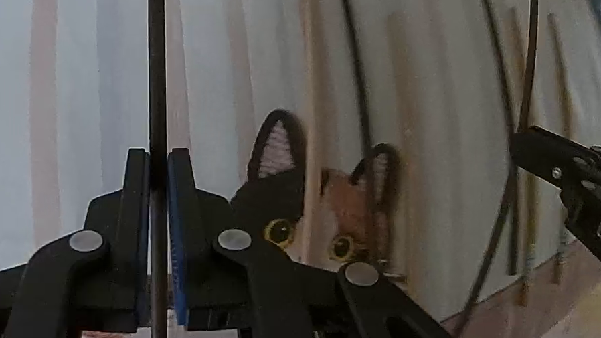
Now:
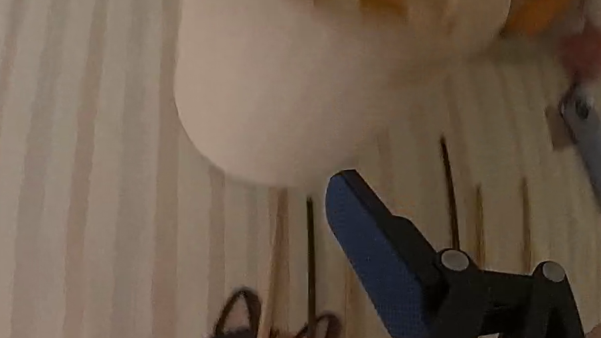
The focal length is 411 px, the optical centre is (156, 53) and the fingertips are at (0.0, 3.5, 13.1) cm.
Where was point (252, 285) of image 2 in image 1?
[290, 105]
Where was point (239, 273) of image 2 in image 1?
[271, 91]
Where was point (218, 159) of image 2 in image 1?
out of view
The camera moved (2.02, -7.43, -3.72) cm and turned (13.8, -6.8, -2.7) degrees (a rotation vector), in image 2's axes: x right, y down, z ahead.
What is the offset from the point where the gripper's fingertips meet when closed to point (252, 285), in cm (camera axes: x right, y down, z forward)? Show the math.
Match in image 1: (290, 105)
Lens distortion: too large to triangulate
Depth by eye ≈ 25.4 cm
Right of the camera ≈ 6.8 cm
Down from the camera ≈ 16.5 cm
From the fingertips = (right, down, depth) − fingertips = (6.8, 16.5, 25.4) − (0.0, 3.5, 13.1) = (6.8, 13.0, 12.3) cm
If I closed now, would that point be between the fingertips? no
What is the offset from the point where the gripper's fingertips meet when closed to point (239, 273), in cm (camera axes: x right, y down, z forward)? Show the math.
Match in image 1: (271, 91)
Lens distortion: too large to triangulate
Depth by eye ≈ 25.9 cm
Right of the camera ≈ 5.9 cm
Down from the camera ≈ 15.7 cm
From the fingertips = (right, down, depth) − fingertips = (5.9, 15.7, 25.9) − (0.0, 3.5, 13.1) = (5.9, 12.2, 12.8) cm
If I closed now, would that point be between the fingertips? no
